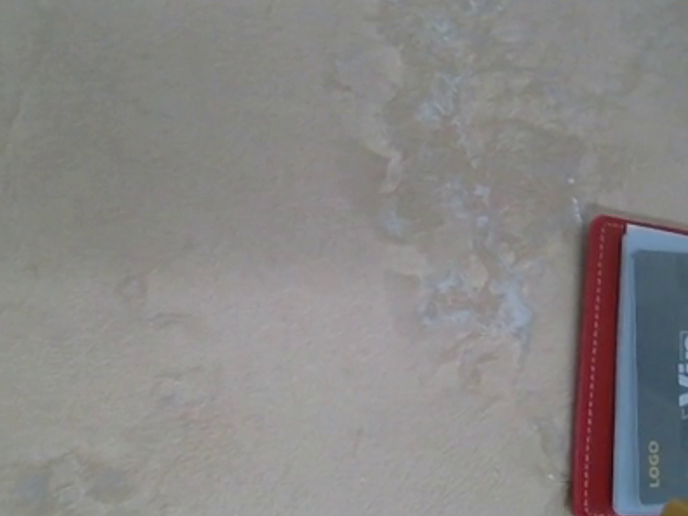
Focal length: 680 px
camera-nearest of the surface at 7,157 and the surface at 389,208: The surface at 7,157.
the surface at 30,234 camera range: 7.4 inches.
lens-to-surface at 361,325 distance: 8.5 inches.
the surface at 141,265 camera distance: 7.8 inches.
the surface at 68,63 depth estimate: 7.8 inches.
